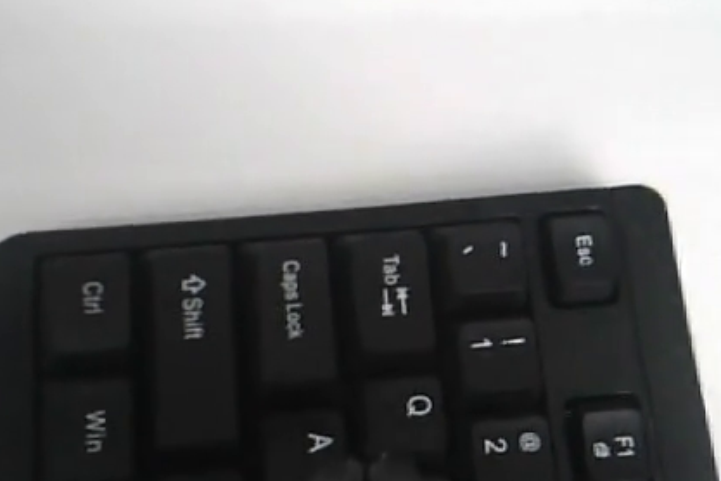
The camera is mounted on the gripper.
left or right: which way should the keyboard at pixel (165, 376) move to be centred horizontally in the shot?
right
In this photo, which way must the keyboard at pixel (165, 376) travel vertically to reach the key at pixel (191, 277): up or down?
up
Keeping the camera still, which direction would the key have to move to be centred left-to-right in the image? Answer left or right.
right
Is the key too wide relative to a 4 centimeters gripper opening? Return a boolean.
false
